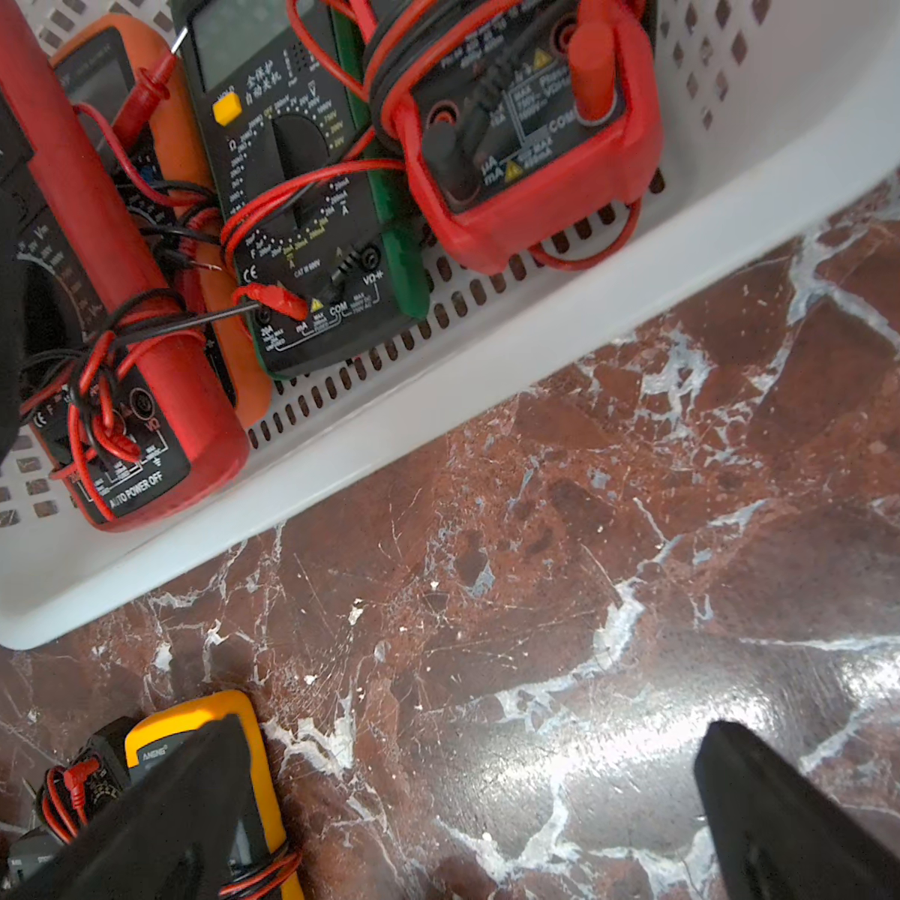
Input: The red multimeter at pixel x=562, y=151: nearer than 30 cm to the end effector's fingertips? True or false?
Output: true
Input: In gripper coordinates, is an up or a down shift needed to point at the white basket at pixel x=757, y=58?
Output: up
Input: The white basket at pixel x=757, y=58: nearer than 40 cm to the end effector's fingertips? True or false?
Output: true
